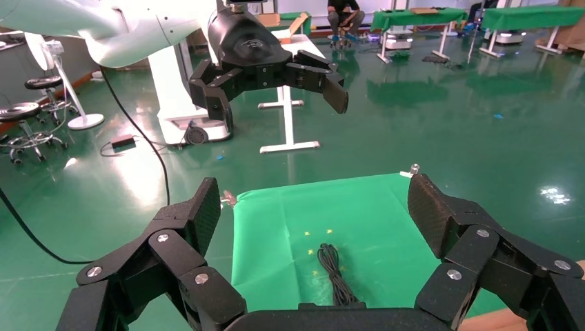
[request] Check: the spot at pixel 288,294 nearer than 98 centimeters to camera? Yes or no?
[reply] Yes.
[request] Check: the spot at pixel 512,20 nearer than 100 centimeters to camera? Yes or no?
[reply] No.
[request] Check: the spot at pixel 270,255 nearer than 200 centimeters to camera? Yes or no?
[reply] Yes.
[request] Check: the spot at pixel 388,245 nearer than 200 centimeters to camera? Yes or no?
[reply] Yes.
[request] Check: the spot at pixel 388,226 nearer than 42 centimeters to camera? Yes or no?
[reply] No.
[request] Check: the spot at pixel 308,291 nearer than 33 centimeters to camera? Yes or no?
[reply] No.
